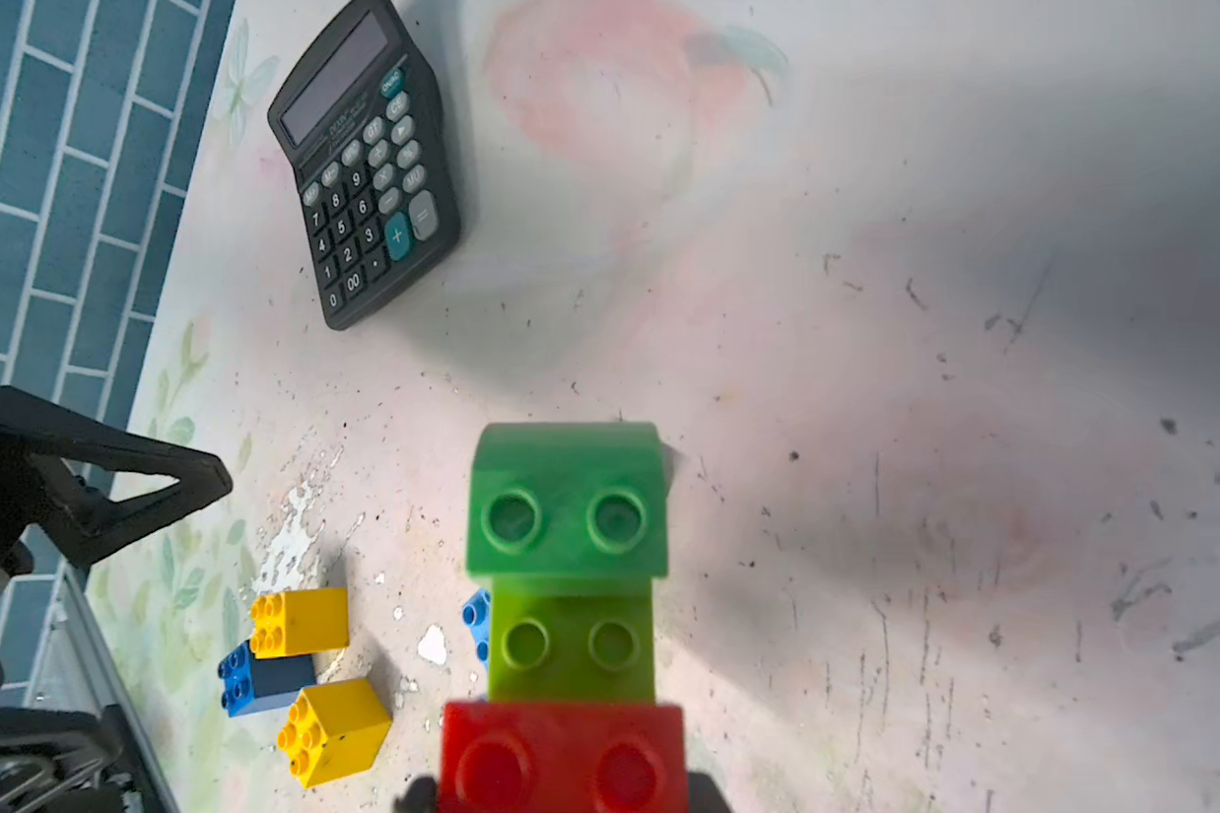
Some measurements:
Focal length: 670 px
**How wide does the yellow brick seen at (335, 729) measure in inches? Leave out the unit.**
2.1

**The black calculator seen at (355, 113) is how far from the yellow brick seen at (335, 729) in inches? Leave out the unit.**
12.7

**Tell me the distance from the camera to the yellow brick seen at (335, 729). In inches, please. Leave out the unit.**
12.8

